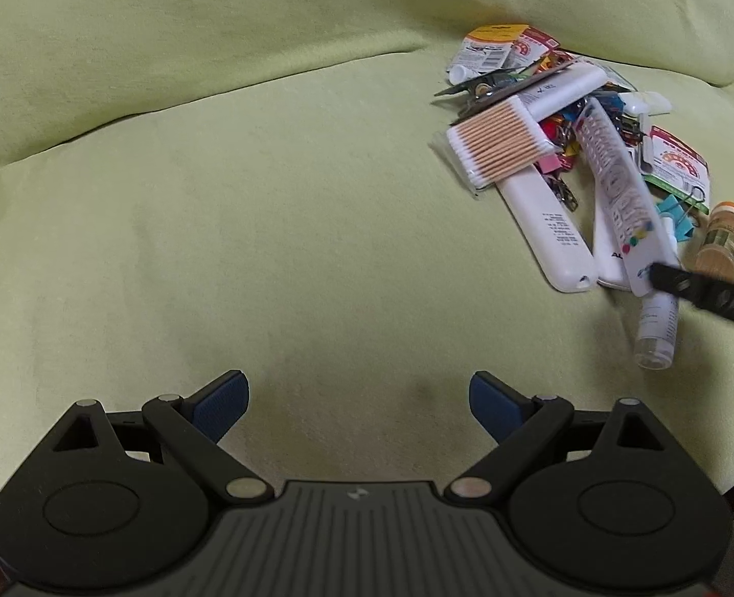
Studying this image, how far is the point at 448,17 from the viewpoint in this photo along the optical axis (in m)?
0.437

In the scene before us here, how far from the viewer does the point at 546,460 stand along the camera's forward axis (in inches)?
3.03

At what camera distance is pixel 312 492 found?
0.062m

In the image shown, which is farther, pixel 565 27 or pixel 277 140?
pixel 565 27

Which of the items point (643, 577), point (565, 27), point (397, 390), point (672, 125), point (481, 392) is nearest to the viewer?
point (643, 577)

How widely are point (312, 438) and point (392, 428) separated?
46 mm

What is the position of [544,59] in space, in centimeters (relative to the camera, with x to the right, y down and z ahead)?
(23.6, -31.6, 40.6)

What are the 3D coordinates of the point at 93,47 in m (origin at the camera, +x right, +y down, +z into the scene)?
(-0.367, -0.336, 0.340)

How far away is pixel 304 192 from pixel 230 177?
8.1 centimetres

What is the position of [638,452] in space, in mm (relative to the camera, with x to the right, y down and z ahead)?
(57, 33, 63)

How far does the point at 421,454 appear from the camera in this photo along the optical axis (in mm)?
203

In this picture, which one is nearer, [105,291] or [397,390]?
[397,390]

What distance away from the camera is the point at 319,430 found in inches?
8.40

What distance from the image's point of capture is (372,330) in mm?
245

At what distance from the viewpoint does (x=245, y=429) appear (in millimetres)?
215

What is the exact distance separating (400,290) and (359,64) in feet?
1.158

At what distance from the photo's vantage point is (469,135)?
0.981 feet

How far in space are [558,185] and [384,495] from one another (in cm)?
32.5

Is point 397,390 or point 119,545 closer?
point 119,545

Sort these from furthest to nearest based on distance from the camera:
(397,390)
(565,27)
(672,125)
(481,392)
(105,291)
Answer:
(565,27)
(672,125)
(105,291)
(397,390)
(481,392)

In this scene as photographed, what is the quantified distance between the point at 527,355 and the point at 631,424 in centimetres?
15.4

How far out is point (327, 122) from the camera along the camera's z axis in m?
0.370

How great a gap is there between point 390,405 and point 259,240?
0.161m
